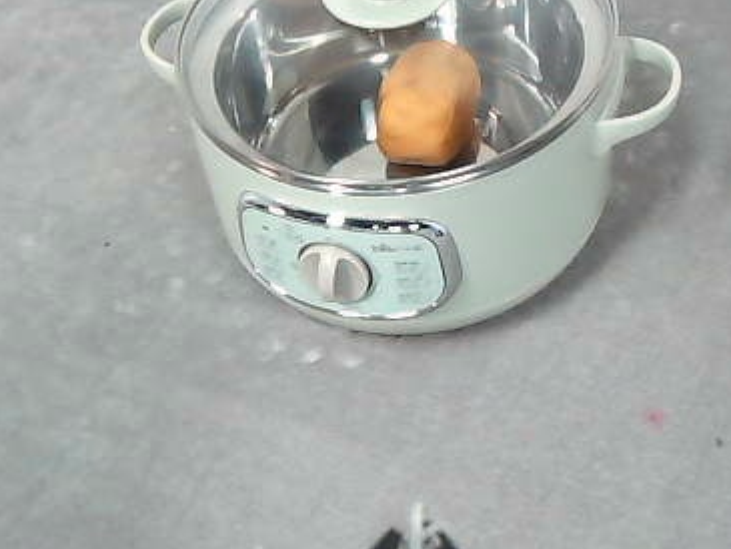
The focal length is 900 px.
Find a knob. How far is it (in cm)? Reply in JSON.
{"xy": [333, 271], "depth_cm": 45.9}
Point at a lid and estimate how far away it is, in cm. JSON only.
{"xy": [279, 71], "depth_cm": 55.6}
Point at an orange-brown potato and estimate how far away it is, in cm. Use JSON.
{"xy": [431, 87], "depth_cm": 51.4}
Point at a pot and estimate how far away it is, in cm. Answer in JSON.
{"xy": [373, 245], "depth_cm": 44.7}
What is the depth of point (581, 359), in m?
0.524
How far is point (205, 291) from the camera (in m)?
0.575
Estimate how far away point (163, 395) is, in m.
0.535
